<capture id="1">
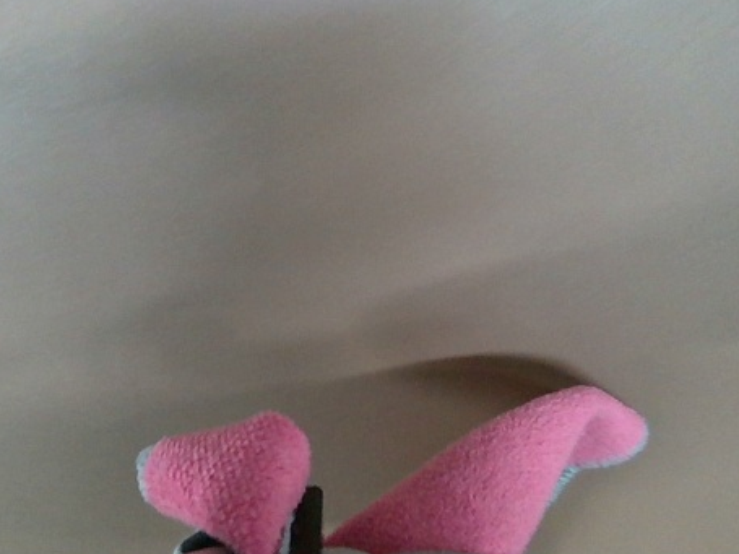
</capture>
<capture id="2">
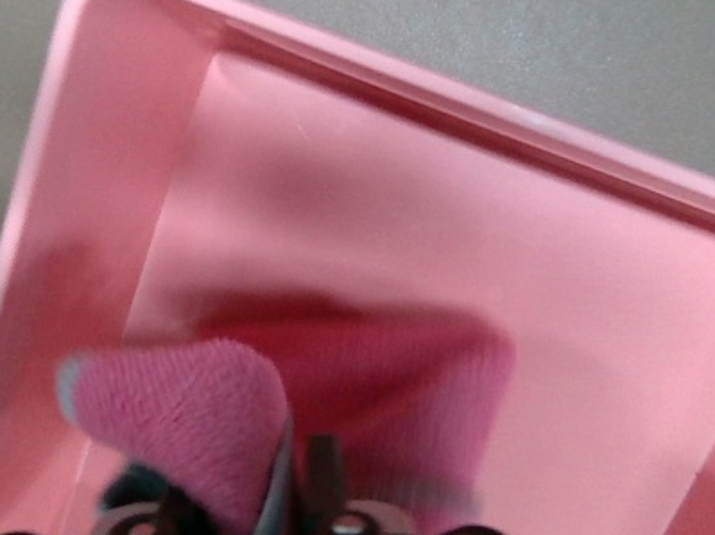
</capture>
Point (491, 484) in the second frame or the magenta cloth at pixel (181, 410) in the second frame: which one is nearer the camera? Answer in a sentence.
Of point (491, 484) in the second frame and the magenta cloth at pixel (181, 410) in the second frame, nearest the camera position is the magenta cloth at pixel (181, 410) in the second frame.

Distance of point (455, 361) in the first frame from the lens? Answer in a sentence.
The depth at point (455, 361) in the first frame is 9.0 in.

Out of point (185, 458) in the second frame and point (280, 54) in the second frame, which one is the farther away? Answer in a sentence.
Given point (185, 458) in the second frame and point (280, 54) in the second frame, the farther one from the lens is point (280, 54) in the second frame.

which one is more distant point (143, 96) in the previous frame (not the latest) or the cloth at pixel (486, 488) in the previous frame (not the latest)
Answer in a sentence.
Between point (143, 96) in the previous frame (not the latest) and the cloth at pixel (486, 488) in the previous frame (not the latest), the greater distance from the camera belongs to point (143, 96) in the previous frame (not the latest).

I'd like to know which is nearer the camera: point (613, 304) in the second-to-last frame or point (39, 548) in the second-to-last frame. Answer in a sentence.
Of point (613, 304) in the second-to-last frame and point (39, 548) in the second-to-last frame, the lower depth value goes to point (613, 304) in the second-to-last frame.

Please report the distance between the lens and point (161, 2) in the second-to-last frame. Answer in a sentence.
The camera sees point (161, 2) in the second-to-last frame at a depth of 7.3 in.

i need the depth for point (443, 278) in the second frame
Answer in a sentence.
Point (443, 278) in the second frame has a depth from the camera of 10.1 in.

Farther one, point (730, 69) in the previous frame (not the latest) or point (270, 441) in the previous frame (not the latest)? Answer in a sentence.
Of point (730, 69) in the previous frame (not the latest) and point (270, 441) in the previous frame (not the latest), the one farther from the camera is point (730, 69) in the previous frame (not the latest).

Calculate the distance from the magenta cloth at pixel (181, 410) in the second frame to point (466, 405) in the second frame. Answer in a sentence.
The distance separating the magenta cloth at pixel (181, 410) in the second frame and point (466, 405) in the second frame is roughly 4.6 in.

